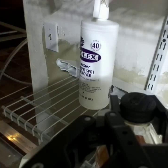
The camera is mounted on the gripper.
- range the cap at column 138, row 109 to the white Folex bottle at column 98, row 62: 0.231 meters.
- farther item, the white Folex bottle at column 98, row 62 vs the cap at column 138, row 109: The white Folex bottle.
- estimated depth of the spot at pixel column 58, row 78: 0.781 meters.
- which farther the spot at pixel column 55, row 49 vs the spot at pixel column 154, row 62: The spot at pixel column 55, row 49.
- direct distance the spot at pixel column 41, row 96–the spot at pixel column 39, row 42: 0.276 meters.
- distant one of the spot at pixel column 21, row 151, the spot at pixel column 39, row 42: The spot at pixel column 21, row 151.
